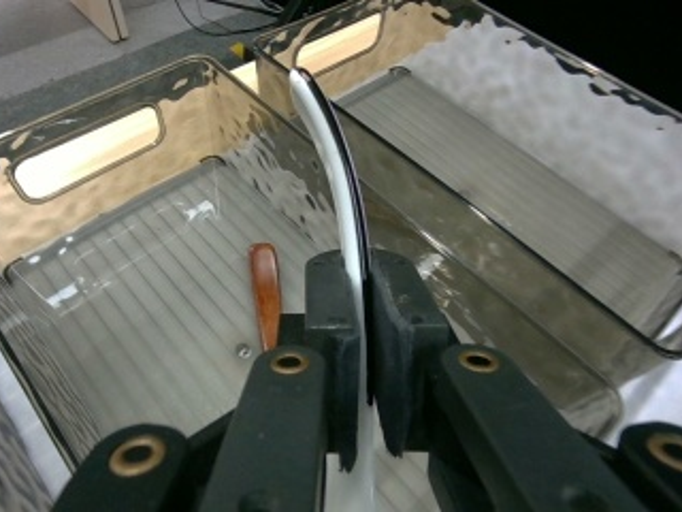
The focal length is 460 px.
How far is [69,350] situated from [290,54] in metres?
0.218

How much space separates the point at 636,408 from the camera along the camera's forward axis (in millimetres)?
247

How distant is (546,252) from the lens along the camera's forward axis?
0.299 metres

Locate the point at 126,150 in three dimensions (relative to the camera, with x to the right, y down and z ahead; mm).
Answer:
(-125, -62, 264)

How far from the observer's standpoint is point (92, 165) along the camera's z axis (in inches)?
9.97

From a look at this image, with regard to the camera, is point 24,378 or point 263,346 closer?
point 24,378

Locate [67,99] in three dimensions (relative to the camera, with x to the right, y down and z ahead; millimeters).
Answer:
(-825, -472, 1342)

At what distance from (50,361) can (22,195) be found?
0.088m

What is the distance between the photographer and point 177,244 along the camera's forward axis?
0.271 m

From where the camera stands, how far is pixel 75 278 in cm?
25.1

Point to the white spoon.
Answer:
(331, 169)

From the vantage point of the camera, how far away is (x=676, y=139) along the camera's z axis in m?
0.273

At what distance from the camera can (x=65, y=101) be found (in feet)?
4.389

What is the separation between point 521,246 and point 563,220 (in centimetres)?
13.8

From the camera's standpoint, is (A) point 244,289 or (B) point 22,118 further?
(B) point 22,118

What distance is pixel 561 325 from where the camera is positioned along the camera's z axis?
0.668 ft

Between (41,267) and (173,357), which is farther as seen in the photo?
(41,267)

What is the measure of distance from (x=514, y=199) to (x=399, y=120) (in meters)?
0.104
